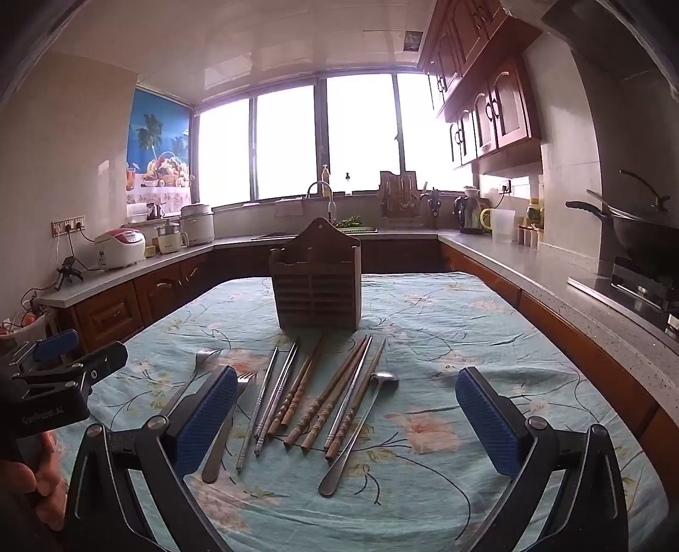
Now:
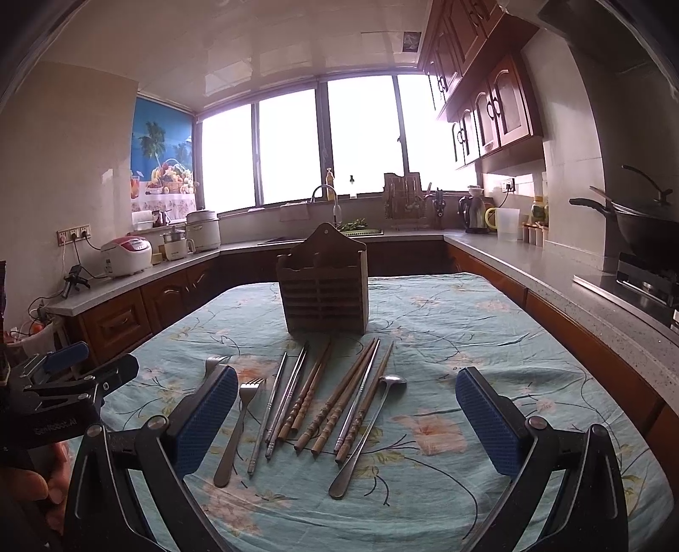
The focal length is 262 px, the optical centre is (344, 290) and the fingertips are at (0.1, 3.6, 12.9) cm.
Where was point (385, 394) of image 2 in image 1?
[377, 391]
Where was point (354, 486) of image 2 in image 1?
[344, 484]
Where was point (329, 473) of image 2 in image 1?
[320, 470]
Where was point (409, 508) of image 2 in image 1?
[401, 508]
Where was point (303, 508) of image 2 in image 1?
[293, 506]
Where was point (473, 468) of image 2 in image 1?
[465, 468]
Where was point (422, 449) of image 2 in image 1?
[414, 447]
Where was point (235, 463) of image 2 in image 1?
[224, 459]
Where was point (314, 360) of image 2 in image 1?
[305, 355]
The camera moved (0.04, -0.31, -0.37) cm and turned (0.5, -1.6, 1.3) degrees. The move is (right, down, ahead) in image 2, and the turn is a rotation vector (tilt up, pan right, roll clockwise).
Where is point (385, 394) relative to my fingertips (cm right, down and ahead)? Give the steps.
In image 1: (377, 391)
Lens distortion: small
Corrected for the turn = (377, 391) rotated by (-0.5, 1.6, -1.3) degrees = (387, 393)
Disparity in x = 387 - 385 = 2 px, too small to triangulate
Depth by eye: about 27.8 cm
Right of the camera: about 4.6 cm
Down from the camera: about 11.7 cm
Offset = (right, down, depth) - fingertips = (4.6, 11.7, 27.8) - (0.1, 3.6, 12.9) = (4.5, 8.1, 14.9) cm
Would closing now pinch that exact spot? no
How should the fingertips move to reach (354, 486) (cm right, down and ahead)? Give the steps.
In image 1: (344, 484)
Lens distortion: too large to triangulate
Depth by eye: about 16.7 cm
Right of the camera: about 0.7 cm
Down from the camera: about 15.7 cm
Offset = (right, down, depth) - fingertips = (0.7, 15.7, 16.7) - (0.1, 3.6, 12.9) = (0.6, 12.1, 3.8) cm
Would closing now pinch that exact spot? no
